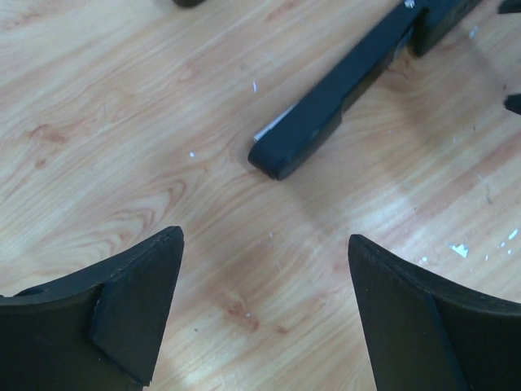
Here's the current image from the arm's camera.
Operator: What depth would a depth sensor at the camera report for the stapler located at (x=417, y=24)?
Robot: 0.204 m
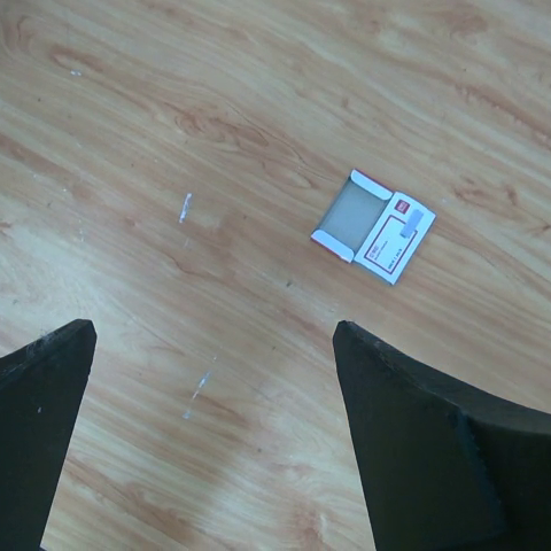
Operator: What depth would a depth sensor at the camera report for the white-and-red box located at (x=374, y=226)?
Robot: 0.365 m
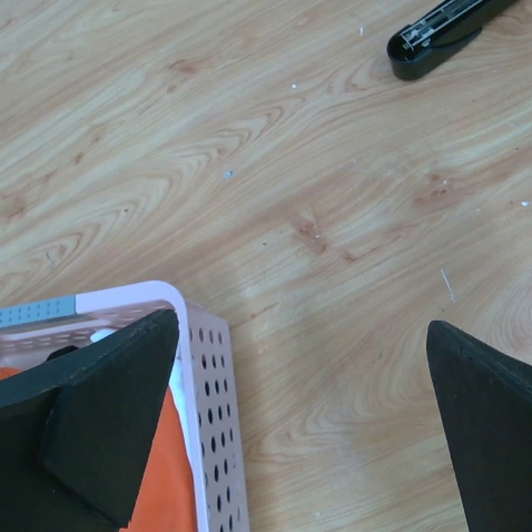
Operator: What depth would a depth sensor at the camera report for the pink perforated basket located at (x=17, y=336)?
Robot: 0.272 m
